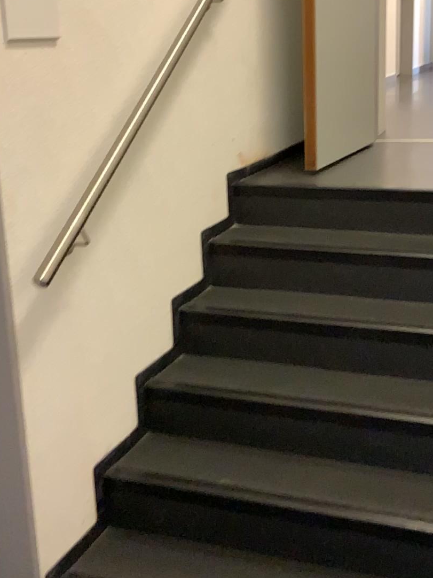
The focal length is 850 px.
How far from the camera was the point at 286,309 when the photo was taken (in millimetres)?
2855

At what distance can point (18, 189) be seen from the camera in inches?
82.5

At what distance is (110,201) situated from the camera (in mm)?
2478

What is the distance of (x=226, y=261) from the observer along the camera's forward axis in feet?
10.3

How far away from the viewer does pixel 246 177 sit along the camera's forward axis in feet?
11.4

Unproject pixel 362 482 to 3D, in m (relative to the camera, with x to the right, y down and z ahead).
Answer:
(0.41, 0.54, 2.41)

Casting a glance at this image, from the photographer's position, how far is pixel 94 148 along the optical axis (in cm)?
239

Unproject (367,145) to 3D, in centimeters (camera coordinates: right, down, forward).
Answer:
(66, -63, 368)

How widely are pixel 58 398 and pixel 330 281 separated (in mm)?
1051

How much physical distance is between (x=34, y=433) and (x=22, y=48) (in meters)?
0.97

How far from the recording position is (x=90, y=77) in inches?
92.0

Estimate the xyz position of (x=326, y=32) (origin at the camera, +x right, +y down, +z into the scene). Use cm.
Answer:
(45, -105, 344)

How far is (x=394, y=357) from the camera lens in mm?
2683

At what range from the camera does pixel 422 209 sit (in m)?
3.09

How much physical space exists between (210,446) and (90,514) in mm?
402
